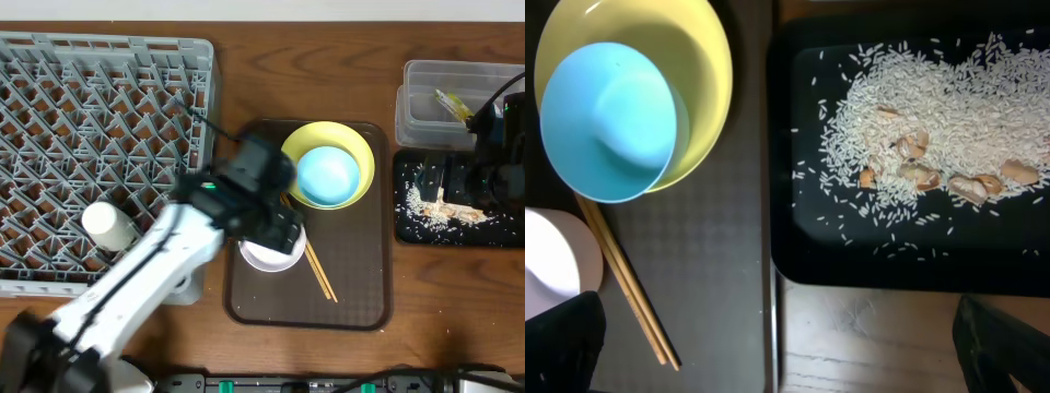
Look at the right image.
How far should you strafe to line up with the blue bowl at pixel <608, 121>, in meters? Just about 0.15 m to the left.
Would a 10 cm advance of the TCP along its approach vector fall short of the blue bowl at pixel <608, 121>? yes
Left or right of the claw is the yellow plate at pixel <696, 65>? It's left for the yellow plate at pixel <696, 65>.
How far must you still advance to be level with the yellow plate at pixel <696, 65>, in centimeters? About 24 cm along the axis.
